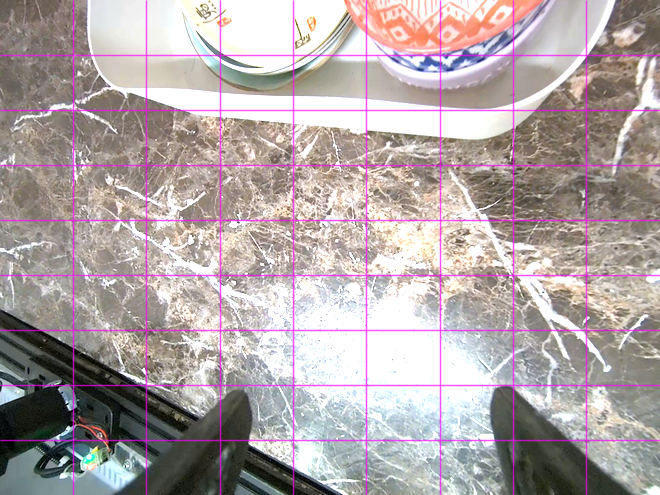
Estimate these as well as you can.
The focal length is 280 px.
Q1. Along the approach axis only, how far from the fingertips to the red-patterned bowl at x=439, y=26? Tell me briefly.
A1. Something like 0.154m.

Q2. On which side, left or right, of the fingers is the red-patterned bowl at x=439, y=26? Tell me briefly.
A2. Hmm, right.

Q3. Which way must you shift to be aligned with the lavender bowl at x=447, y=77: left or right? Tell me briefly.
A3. From what I can see, right.

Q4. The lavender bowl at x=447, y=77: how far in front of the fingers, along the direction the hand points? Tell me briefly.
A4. 0.112m or so.

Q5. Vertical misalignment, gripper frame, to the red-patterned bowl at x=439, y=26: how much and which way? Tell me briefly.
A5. 0.125m up relative to the gripper axis.

